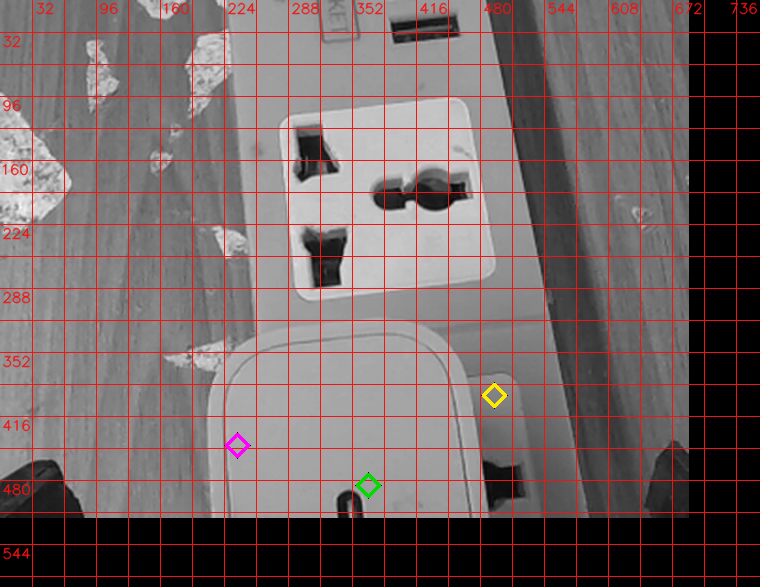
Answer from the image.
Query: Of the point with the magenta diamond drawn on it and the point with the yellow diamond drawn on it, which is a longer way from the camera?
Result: point with the yellow diamond drawn on it
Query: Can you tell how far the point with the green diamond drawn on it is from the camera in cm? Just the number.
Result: 7.4
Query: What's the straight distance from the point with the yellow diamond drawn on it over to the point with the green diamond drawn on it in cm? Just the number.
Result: 4.8
